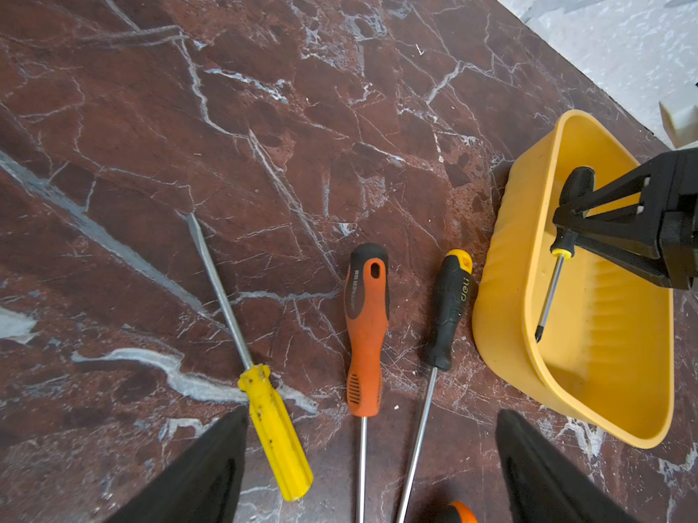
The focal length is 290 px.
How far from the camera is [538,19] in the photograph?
396 mm

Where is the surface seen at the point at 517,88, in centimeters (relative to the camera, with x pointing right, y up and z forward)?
(20.2, 19.4, 33.5)

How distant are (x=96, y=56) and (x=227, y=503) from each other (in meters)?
0.238

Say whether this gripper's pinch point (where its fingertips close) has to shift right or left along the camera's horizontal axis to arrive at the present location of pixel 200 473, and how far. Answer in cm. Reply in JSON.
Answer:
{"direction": "left", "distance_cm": 4.3}

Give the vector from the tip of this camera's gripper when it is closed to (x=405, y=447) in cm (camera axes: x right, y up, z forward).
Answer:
(3.2, -6.9, 10.4)

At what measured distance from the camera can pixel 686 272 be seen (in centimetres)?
17.3

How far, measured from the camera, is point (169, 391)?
16.3cm

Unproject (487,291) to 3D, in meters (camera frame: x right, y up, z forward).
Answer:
(0.110, -0.022, 0.224)

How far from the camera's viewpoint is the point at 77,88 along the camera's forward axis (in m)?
0.180

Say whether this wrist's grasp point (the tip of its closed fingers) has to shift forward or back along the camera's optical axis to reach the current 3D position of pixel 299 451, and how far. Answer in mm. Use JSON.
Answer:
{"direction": "forward", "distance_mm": 69}

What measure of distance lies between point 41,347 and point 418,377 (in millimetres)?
210

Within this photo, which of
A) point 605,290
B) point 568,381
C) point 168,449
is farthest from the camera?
point 605,290

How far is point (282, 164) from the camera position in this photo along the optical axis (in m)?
0.213

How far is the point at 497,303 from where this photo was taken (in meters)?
0.206

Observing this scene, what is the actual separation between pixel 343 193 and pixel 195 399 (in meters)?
0.153

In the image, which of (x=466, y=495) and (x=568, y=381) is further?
(x=568, y=381)

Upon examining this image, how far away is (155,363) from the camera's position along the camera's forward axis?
0.537 feet

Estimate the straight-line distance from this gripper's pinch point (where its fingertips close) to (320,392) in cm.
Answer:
10.0

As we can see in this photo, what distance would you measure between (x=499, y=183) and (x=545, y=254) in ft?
0.267

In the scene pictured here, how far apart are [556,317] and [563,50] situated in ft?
1.310

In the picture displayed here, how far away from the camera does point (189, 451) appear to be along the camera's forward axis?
0.078 metres

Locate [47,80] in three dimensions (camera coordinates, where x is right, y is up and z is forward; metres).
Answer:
(-0.167, 0.095, 0.176)

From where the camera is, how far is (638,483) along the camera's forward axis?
0.267 m

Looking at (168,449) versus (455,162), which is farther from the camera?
(455,162)

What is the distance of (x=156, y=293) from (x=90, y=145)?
8.8 centimetres

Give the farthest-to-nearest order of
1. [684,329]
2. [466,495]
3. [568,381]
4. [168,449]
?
1. [684,329]
2. [568,381]
3. [466,495]
4. [168,449]

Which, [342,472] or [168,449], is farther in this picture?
[342,472]
